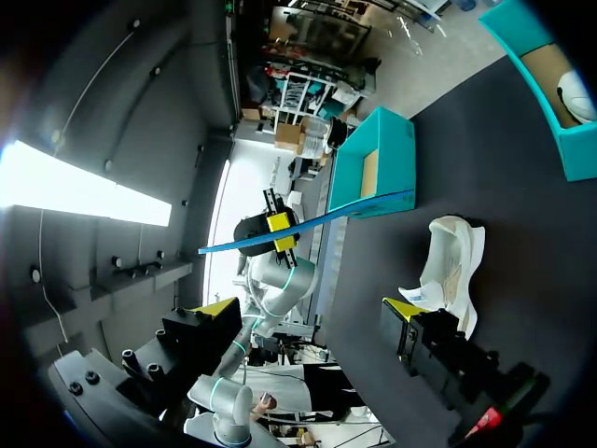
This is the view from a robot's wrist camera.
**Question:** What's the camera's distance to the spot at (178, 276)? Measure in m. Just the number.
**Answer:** 3.56

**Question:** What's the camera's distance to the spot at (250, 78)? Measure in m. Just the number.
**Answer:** 2.39

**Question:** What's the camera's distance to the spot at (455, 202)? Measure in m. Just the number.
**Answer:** 0.35

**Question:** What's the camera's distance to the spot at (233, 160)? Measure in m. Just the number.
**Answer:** 4.64

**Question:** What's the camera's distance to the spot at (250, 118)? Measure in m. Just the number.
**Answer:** 4.33

